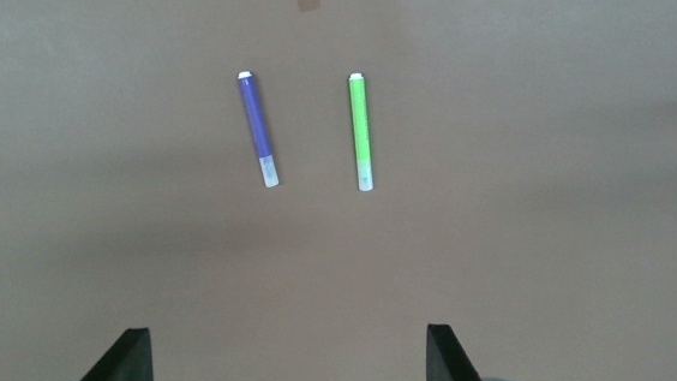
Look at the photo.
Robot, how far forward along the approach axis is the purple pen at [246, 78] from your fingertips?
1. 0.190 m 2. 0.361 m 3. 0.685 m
2
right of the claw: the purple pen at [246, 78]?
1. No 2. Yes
1
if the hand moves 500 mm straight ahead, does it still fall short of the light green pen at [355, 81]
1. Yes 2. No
2
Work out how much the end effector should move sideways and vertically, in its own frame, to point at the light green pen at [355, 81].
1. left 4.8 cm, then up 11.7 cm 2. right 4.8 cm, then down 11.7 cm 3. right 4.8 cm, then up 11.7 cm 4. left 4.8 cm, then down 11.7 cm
3
